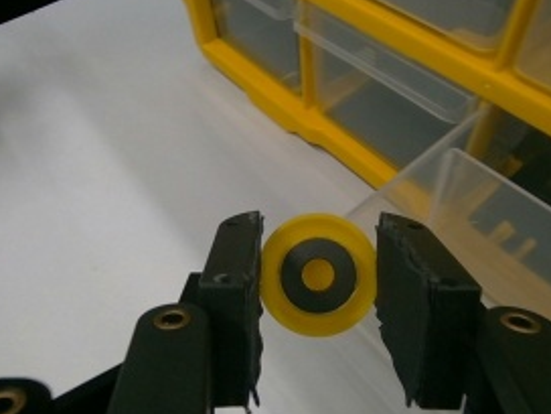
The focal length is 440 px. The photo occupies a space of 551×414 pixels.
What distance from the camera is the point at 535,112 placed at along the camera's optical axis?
0.168 metres

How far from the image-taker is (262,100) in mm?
337

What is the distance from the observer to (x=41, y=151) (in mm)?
351

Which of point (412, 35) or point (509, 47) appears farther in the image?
point (412, 35)

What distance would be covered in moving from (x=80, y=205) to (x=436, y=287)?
0.298m

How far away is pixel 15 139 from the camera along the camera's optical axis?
363 millimetres

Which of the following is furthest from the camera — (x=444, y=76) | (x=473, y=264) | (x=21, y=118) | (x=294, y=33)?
(x=21, y=118)

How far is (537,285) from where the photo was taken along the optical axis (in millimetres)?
188

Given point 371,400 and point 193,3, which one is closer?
point 371,400

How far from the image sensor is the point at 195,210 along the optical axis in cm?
30.0

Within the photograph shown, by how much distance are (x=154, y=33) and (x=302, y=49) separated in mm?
223

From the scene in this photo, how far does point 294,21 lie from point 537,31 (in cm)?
13.4

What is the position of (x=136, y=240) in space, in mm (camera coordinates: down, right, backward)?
(22, -91, -290)

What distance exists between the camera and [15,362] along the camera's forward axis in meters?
0.248

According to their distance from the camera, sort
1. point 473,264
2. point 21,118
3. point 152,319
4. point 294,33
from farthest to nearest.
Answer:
point 21,118, point 294,33, point 473,264, point 152,319

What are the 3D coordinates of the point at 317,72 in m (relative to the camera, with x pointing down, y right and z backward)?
(-0.086, 0.026, -0.283)

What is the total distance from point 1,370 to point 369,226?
0.733ft

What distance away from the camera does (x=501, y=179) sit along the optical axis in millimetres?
168

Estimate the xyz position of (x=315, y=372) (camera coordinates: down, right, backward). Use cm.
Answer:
(8.6, 2.1, -22.8)

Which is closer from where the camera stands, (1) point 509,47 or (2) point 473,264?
(1) point 509,47

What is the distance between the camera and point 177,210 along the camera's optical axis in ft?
0.990

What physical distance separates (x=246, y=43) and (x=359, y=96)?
123mm
